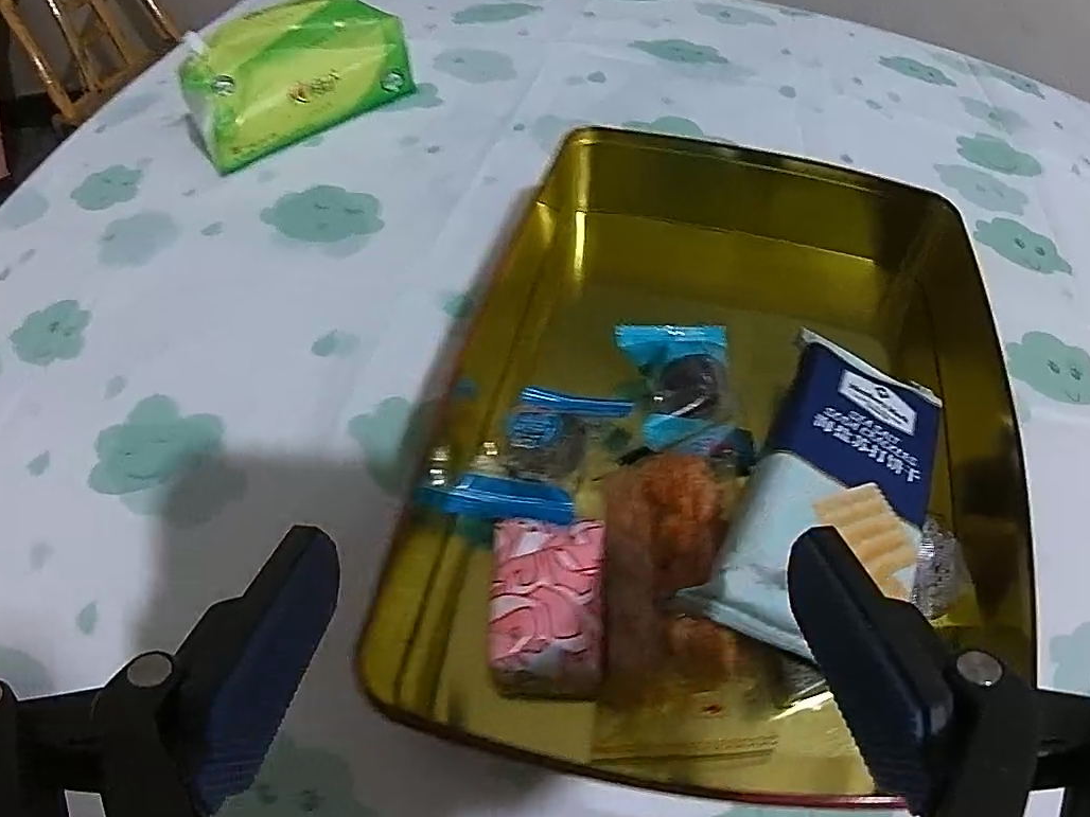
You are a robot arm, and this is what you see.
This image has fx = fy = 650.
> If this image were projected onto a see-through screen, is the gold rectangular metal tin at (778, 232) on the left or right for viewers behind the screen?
Left
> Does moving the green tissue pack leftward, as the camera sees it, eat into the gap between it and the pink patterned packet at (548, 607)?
No
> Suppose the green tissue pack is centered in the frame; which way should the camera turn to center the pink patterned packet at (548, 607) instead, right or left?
Right
